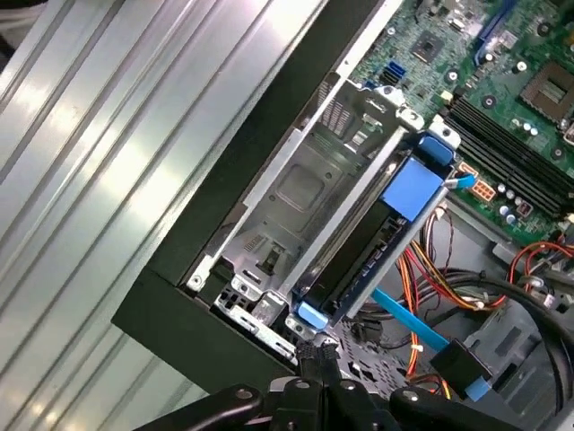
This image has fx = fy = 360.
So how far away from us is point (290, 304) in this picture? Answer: 19.1 cm
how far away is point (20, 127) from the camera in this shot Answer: 35.0 cm
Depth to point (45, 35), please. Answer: 34.3 cm
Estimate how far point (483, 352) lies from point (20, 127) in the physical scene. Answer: 47.4 cm
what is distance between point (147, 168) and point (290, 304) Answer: 23.1 cm
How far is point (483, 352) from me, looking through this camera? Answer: 28.2 cm
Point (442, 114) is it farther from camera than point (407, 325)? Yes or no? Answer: yes
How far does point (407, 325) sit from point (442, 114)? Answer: 17.8 cm
